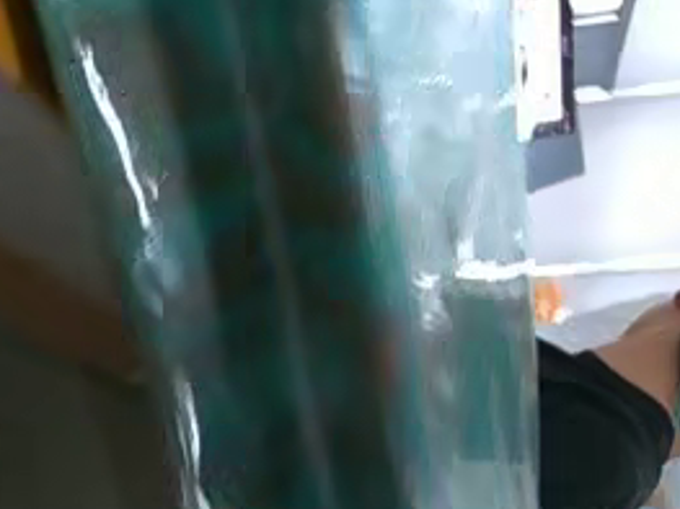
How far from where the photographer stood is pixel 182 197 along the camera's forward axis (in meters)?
0.07

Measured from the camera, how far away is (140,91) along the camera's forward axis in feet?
0.23

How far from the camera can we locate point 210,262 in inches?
2.81

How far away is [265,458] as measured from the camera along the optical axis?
2.91 inches

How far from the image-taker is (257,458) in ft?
0.24

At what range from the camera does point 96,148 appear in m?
0.07

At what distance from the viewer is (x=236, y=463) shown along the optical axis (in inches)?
2.92

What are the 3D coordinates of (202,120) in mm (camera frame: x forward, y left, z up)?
(70, 9, 9)

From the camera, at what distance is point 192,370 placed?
0.07 metres

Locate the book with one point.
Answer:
(327, 412)
